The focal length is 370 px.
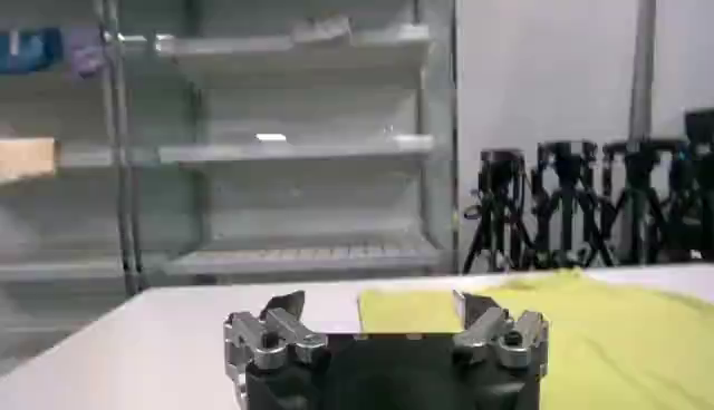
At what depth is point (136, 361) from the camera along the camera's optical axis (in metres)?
0.47

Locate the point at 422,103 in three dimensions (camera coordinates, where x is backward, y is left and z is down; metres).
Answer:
(-1.565, -0.273, -0.454)

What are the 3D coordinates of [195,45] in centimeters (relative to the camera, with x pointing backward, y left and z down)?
(-119.1, 52.9, -53.7)

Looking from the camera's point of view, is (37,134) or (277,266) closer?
(277,266)

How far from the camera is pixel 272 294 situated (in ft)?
2.27

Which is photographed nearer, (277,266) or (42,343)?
(277,266)

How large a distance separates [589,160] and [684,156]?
0.28m

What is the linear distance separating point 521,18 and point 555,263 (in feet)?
3.80

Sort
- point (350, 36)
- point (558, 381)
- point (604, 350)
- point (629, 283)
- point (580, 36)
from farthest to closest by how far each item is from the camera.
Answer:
point (580, 36) > point (350, 36) > point (629, 283) > point (604, 350) > point (558, 381)

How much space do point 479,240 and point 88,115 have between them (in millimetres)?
1656

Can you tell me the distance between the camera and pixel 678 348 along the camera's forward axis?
45.5 cm

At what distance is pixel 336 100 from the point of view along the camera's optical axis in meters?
1.57

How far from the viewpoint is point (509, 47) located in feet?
5.64

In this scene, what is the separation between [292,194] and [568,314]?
1.18 m

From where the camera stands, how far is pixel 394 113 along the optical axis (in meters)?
1.59

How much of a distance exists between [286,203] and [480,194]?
0.79 meters

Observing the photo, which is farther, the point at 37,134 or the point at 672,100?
the point at 672,100

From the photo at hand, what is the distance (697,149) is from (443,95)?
107.1 cm

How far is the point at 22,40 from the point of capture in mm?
1199

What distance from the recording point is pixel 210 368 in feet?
1.50

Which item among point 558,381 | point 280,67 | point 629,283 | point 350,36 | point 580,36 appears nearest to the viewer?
point 558,381

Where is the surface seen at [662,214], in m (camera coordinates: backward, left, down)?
(-1.370, -1.141, 0.018)

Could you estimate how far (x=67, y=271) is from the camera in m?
1.16
